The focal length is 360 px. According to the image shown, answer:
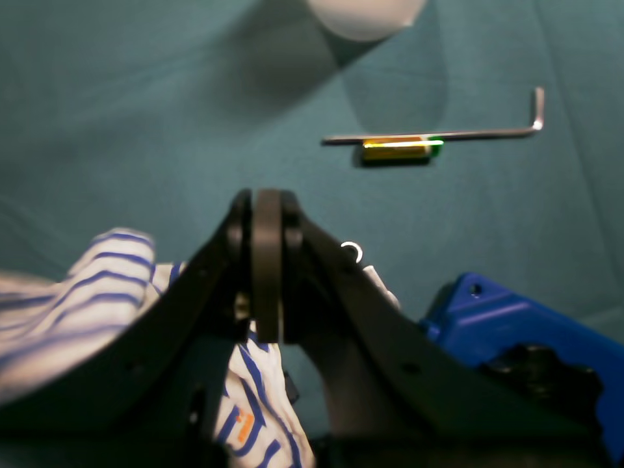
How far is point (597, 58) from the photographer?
0.825ft

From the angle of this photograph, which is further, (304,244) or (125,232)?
(125,232)

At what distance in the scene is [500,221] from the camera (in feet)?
0.819

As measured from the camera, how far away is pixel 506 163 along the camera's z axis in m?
0.250

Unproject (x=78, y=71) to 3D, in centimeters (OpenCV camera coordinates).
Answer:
(-16.3, -11.4, 23.1)

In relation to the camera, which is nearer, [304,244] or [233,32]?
[304,244]

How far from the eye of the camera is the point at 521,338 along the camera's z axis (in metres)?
0.211

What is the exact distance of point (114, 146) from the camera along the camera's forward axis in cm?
23.3

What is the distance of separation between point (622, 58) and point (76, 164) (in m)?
0.372

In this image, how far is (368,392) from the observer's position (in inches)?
2.49

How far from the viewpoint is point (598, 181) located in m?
0.253

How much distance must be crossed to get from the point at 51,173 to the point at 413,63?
259 millimetres

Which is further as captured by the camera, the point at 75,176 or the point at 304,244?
the point at 75,176

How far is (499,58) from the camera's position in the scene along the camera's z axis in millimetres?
249

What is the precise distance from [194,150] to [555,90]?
0.243 m

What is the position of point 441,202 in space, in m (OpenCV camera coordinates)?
(0.085, -0.021, 0.248)

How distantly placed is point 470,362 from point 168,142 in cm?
23.3

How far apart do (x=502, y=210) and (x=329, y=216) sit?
113 millimetres

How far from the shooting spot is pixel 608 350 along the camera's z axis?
0.693 ft

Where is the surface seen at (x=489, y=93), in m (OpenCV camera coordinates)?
(0.116, -0.093, 0.249)

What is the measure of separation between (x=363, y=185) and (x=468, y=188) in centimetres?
7.0
